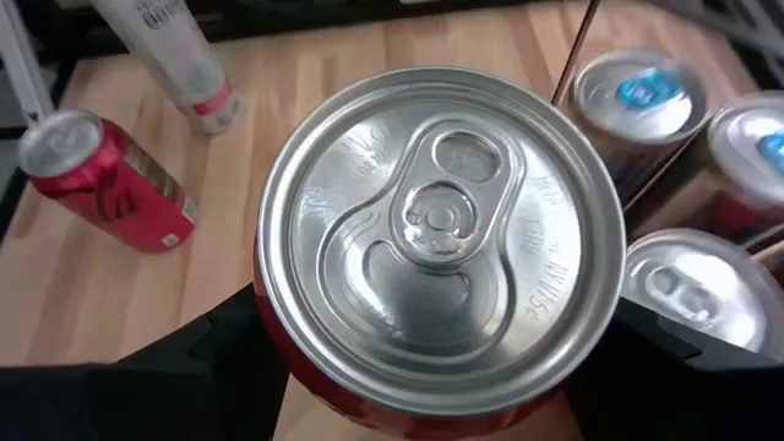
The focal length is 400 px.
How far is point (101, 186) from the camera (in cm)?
26.0
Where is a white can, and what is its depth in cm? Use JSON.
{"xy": [153, 23], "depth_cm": 29.3}
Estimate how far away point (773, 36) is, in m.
0.382
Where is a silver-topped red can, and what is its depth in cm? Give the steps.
Location: (439, 256)
Opposite edges: (258, 226), (620, 282)
Apparent size = √((620 − 258)² + (282 − 226)²) = 366 px
Physical size ≈ 5.8 cm
Distance from the camera = focal length × physical size / apparent size = 400 × 5.8 / 366 = 6.3 cm
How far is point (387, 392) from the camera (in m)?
0.055
